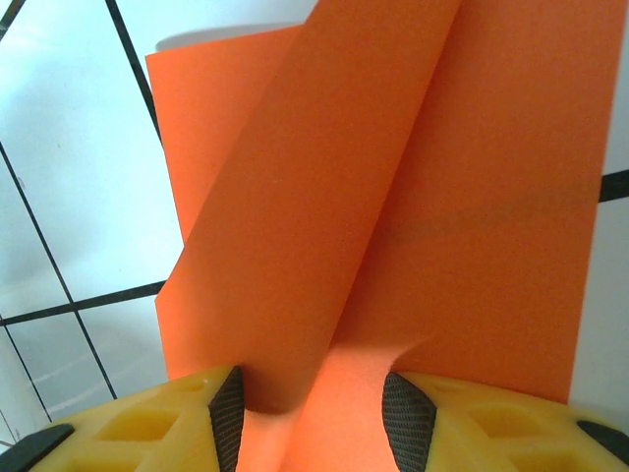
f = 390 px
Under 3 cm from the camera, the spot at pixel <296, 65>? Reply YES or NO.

NO

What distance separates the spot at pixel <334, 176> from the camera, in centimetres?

Roughly 7.1 cm from the viewpoint.

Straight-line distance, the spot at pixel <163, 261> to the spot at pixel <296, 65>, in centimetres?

Straight line: 6.9 cm.

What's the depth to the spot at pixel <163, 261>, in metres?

That's 0.111 m.

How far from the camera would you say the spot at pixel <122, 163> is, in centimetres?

I'd say 10.6 cm.

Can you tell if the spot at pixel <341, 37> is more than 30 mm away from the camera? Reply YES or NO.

YES

